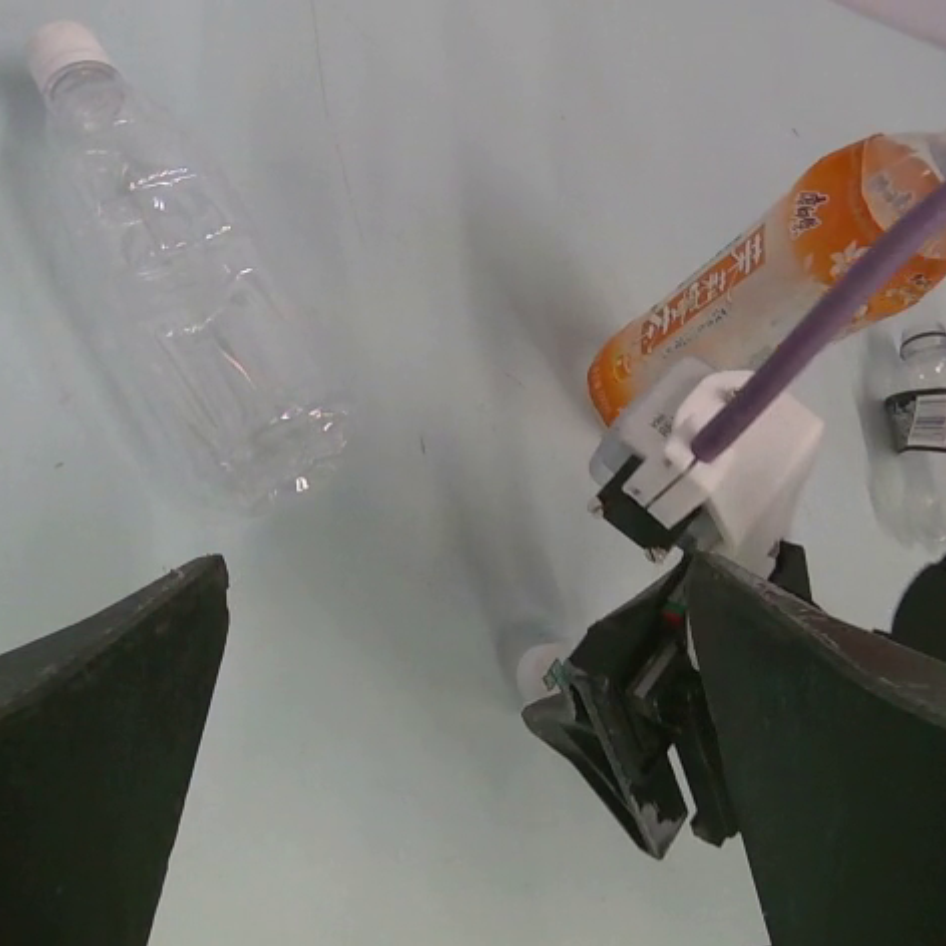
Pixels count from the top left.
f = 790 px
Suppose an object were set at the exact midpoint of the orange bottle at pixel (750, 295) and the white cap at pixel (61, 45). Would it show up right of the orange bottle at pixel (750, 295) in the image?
no
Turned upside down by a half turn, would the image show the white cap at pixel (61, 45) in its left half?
no
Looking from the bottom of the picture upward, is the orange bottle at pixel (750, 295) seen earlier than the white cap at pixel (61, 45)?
yes
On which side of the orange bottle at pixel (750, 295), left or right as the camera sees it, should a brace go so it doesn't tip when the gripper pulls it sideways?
left
